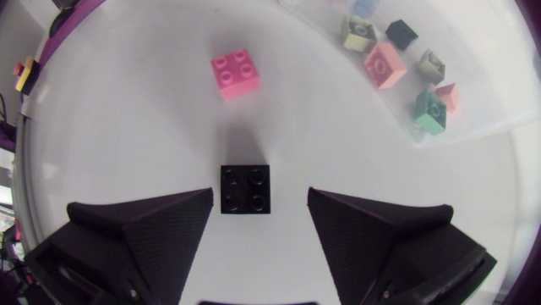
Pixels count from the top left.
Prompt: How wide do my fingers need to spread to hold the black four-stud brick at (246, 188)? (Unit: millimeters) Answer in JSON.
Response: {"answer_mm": 30}

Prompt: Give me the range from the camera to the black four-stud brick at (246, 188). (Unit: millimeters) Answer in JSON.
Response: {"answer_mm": 116}

